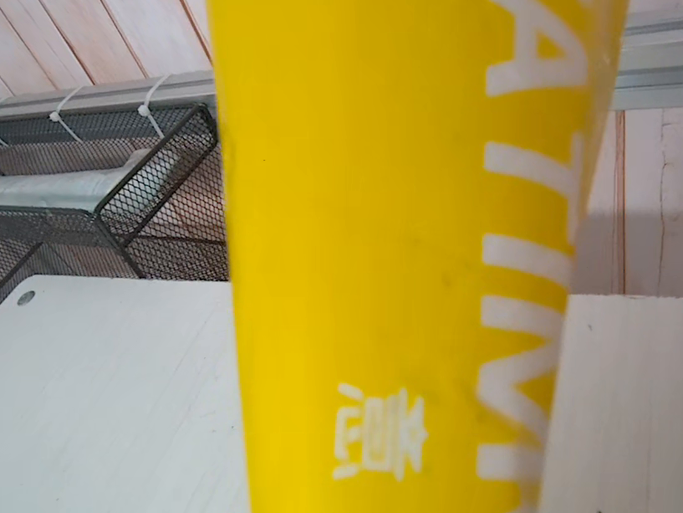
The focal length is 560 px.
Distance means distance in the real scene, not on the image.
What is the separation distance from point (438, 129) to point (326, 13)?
17 mm

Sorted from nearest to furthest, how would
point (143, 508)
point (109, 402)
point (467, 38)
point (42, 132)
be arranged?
point (467, 38) → point (143, 508) → point (109, 402) → point (42, 132)

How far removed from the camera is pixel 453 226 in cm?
6.2

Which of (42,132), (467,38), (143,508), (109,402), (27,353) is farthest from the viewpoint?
(42,132)

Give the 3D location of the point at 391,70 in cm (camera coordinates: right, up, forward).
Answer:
(0.6, 1.8, 6.2)

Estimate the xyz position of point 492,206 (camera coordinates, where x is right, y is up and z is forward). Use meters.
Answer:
(0.017, 0.005, 0.062)

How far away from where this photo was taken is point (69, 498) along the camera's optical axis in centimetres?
23.2

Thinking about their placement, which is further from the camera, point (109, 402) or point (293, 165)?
point (109, 402)

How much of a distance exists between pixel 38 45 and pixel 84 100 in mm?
80

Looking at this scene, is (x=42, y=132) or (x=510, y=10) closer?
(x=510, y=10)

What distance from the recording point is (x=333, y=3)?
6.3cm

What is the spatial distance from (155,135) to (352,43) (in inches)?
15.45

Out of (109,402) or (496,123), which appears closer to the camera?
(496,123)

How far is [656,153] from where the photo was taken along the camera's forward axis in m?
0.31

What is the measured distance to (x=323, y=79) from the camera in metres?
0.06

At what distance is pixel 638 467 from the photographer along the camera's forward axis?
0.15 metres

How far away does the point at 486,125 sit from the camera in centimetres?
6.2

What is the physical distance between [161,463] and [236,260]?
183 mm

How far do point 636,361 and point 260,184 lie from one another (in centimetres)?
15.8

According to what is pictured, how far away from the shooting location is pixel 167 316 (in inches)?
11.58

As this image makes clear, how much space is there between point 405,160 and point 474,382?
0.079ft

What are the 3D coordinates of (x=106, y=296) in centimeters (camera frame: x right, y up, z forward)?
(-13.2, -2.3, 33.0)

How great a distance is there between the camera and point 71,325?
1.061 feet
